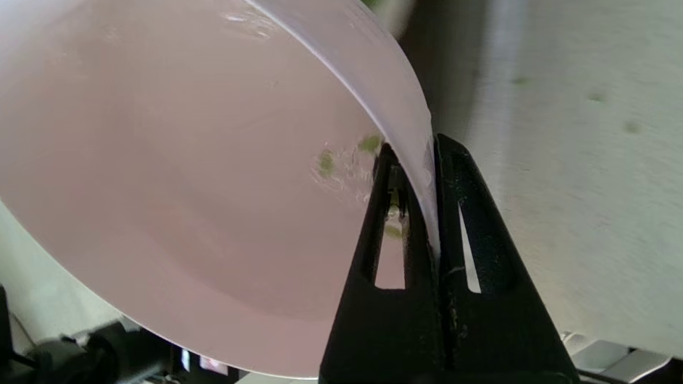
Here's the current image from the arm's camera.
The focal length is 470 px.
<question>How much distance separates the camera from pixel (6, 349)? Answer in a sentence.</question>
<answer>The range from the camera to pixel (6, 349) is 510 mm.</answer>
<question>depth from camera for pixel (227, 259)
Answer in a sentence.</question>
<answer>The depth of pixel (227, 259) is 206 mm.</answer>
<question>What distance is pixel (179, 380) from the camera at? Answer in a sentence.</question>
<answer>Seen from the camera, pixel (179, 380) lies at a depth of 706 mm.</answer>
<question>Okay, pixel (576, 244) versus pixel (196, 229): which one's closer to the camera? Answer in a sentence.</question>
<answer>Between pixel (196, 229) and pixel (576, 244), the nearer to the camera turns out to be pixel (196, 229).</answer>
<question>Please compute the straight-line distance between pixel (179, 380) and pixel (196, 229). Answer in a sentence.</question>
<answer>The distance of pixel (179, 380) from pixel (196, 229) is about 587 mm.</answer>
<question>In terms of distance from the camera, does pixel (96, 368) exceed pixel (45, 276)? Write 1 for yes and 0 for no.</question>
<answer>0</answer>
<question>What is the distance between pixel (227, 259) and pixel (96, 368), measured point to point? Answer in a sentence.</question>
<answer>As the crow flies, pixel (227, 259) to pixel (96, 368) is 478 mm.</answer>
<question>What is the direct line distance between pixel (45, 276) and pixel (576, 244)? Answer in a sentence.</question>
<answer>In the real scene, pixel (45, 276) and pixel (576, 244) are separated by 916 mm, point to point.</answer>
